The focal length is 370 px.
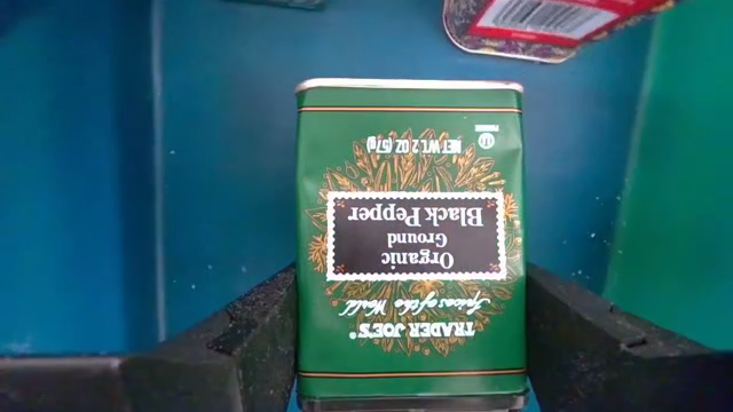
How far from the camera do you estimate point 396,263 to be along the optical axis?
8.5cm

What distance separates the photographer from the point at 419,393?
0.083 m

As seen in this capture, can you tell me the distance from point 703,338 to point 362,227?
0.149 m

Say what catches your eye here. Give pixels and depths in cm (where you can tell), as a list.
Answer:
- green pepper tin (409, 229): 8.6 cm
- red-labelled packet (540, 21)
- blue bin (219, 149)

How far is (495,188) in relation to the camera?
0.088 meters

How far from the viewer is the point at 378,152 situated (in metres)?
0.088

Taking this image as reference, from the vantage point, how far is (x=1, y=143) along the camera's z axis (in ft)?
0.350

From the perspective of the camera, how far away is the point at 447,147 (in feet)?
0.291

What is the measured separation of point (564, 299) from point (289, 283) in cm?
6.0

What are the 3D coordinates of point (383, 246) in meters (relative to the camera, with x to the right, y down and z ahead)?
(0.003, 0.009, 0.085)

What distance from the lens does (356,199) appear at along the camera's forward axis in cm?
8.7

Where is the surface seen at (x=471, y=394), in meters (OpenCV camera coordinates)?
(0.023, 0.042, 0.083)

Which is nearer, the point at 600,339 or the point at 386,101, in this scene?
the point at 600,339

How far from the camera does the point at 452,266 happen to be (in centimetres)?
8.5
